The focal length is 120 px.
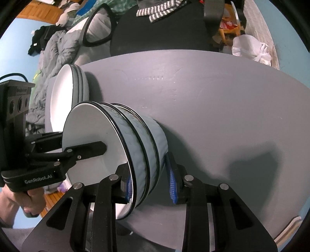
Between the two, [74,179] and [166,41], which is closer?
[74,179]

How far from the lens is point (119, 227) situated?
8.62 inches

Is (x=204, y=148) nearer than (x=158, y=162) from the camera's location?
No

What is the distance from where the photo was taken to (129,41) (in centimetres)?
42.2

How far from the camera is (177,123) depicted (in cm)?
14.6

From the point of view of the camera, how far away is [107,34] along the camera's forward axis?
769 millimetres

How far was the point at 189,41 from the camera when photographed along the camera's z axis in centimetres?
31.5

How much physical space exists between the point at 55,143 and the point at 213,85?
9.45 inches

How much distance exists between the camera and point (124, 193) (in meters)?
0.070

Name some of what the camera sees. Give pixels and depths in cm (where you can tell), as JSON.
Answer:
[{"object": "striped cloth", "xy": [157, 9]}, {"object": "plates", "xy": [64, 93], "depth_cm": 25.0}, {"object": "black office chair", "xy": [164, 32], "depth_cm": 35.1}, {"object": "white plastic bag", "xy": [250, 48]}]

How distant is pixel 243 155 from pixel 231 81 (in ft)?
0.295

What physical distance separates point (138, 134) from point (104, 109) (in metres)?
0.035

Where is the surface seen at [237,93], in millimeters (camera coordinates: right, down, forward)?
(101, -38, 108)

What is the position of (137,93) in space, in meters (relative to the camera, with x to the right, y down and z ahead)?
(-0.018, -0.048, 0.169)

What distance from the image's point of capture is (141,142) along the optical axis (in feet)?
0.323

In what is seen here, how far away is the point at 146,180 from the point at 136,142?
0.109ft

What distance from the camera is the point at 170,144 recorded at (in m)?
0.152
